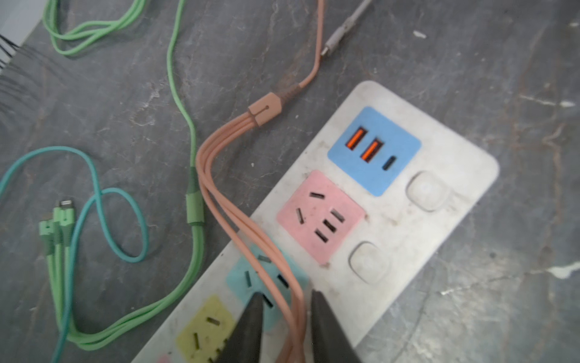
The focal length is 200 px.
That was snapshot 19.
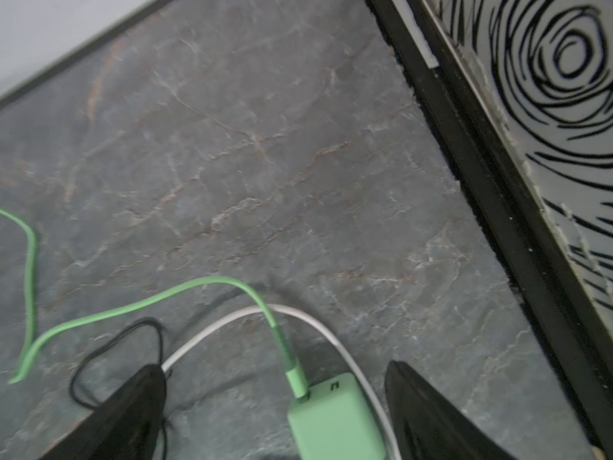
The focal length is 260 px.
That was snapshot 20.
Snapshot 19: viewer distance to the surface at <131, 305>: 0.156 metres
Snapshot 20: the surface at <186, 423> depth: 0.163 metres
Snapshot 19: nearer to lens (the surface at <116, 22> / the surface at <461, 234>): the surface at <461, 234>
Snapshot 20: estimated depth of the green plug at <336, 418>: 0.133 metres
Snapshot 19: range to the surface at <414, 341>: 0.112 metres
